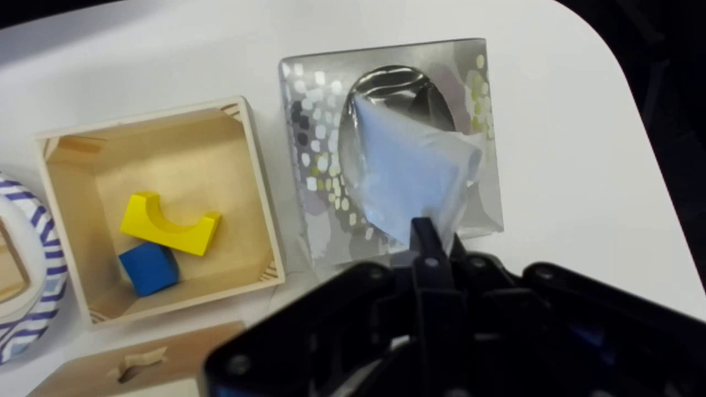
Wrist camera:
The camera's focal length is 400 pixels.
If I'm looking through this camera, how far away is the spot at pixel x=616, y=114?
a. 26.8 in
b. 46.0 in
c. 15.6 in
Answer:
c
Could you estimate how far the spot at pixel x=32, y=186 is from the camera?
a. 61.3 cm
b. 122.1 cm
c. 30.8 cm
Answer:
c
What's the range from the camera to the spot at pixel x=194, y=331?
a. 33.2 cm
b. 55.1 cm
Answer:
a
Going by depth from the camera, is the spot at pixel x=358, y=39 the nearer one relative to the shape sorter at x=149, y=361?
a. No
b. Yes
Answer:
a
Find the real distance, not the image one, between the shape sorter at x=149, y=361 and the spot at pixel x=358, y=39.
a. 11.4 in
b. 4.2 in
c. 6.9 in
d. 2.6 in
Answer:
a
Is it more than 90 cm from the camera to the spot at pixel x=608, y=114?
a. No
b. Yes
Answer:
a
